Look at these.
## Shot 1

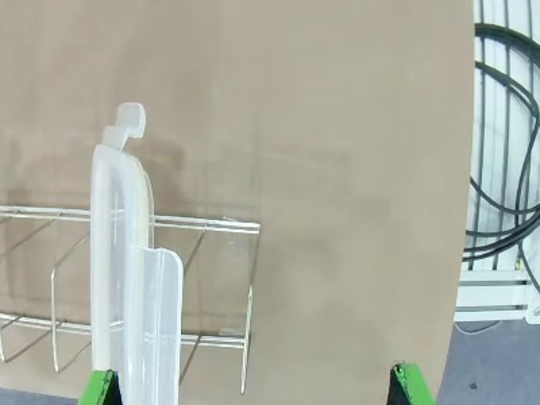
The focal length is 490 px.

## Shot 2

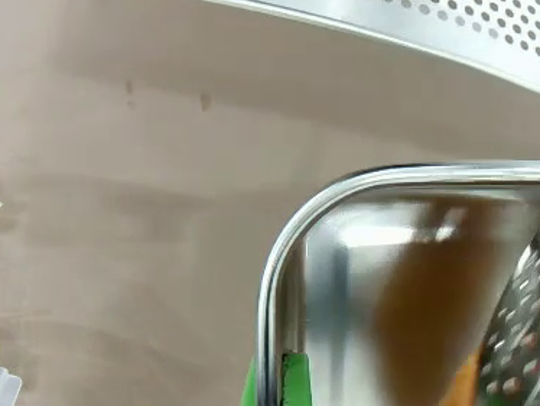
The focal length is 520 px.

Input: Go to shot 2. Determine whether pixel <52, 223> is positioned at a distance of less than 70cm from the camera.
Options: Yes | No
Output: Yes
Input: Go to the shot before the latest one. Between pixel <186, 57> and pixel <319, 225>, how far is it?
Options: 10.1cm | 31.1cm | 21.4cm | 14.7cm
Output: 14.7cm
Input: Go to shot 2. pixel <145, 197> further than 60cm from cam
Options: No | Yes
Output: No
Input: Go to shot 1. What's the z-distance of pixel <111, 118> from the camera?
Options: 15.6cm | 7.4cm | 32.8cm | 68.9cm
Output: 32.8cm
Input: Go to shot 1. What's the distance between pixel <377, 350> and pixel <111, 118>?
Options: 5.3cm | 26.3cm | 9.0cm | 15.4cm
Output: 26.3cm
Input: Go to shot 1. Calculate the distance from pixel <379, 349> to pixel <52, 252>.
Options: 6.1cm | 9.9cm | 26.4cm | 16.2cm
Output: 26.4cm
